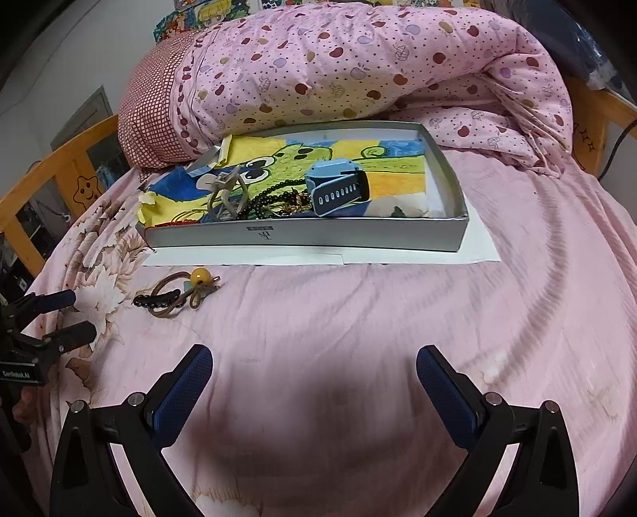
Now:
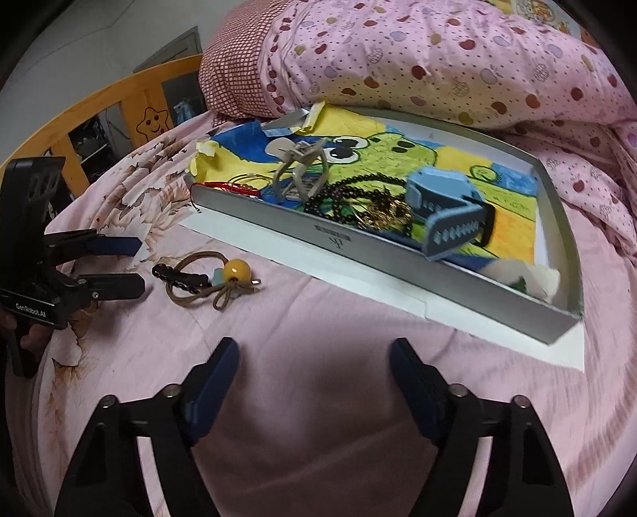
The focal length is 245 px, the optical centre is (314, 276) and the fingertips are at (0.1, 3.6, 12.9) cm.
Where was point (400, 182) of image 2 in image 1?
[304, 181]
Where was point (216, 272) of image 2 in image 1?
[185, 284]
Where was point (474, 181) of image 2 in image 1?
[365, 160]
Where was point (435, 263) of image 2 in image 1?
[331, 221]
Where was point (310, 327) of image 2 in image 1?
[263, 294]
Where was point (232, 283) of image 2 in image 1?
[200, 286]
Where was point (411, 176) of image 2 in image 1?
[307, 173]
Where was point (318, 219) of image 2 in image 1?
[246, 221]
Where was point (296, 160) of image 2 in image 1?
[221, 188]
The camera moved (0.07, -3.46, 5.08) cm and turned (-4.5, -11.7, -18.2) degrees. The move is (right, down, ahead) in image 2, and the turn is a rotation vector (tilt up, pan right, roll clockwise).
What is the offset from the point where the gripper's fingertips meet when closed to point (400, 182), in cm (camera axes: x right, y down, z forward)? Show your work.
Match in image 1: (304, 181)
Lens distortion: too large to triangulate
Depth by eye ≈ 20.7 cm
Right of the camera ≈ 8.1 cm
Down from the camera ≈ -8.9 cm
From the fingertips = (right, down, depth) − fingertips = (8.1, -8.9, 20.7) − (0.1, 3.6, 12.9) = (8.0, -12.5, 7.8) cm
Would the fingertips close on that exact spot? no
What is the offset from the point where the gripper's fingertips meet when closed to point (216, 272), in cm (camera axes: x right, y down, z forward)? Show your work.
Match in image 1: (185, 284)
Lens distortion: too large to triangulate
Depth by eye ≈ 15.3 cm
Right of the camera ≈ -6.5 cm
Down from the camera ≈ -0.3 cm
From the fingertips = (right, down, depth) − fingertips = (-6.5, -0.3, 15.3) − (0.1, 3.6, 12.9) = (-6.6, -3.9, 2.4) cm
Would the fingertips close on that exact spot? no
